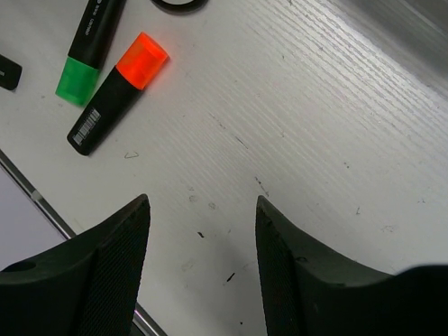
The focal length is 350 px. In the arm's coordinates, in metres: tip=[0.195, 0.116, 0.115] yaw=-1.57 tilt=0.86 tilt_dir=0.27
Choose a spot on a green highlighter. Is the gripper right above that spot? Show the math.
Green highlighter: pixel (93, 32)
Going straight down, the gripper lands at: (251, 177)
Offset right in the image ~ -0.118 m
Offset up in the image ~ 0.105 m
Image right, in the arm's axes = (cos(yaw), sin(yaw)) = (cos(-1.57), sin(-1.57)) = (0.001, -1.000)
Image up, in the arm's axes = (-sin(yaw), cos(yaw)) = (1.000, 0.001)
Move = offset right * image right + offset up * image up = -0.118 * (0.001, -1.000) + 0.105 * (1.000, 0.001) = (0.105, 0.118) m
Target = tip + move = (0.195, 0.116) + (0.105, 0.118) = (0.300, 0.234) m
Distance to move = sqrt(0.105**2 + 0.118**2) = 0.158 m
Lined up (within 0.02 m)? 0.158 >= 0.02, so no
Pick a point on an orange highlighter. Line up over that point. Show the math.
Orange highlighter: pixel (115, 96)
Going straight down, the gripper lands at: (251, 177)
Offset right in the image ~ -0.100 m
Offset up in the image ~ 0.058 m
Image right, in the arm's axes = (cos(yaw), sin(yaw)) = (cos(-1.57), sin(-1.57)) = (0.001, -1.000)
Image up, in the arm's axes = (-sin(yaw), cos(yaw)) = (1.000, 0.001)
Move = offset right * image right + offset up * image up = -0.100 * (0.001, -1.000) + 0.058 * (1.000, 0.001) = (0.058, 0.100) m
Target = tip + move = (0.195, 0.116) + (0.058, 0.100) = (0.253, 0.216) m
Distance to move = sqrt(0.058**2 + 0.100**2) = 0.116 m
Already lined up (within 0.02 m)? 0.116 >= 0.02, so no
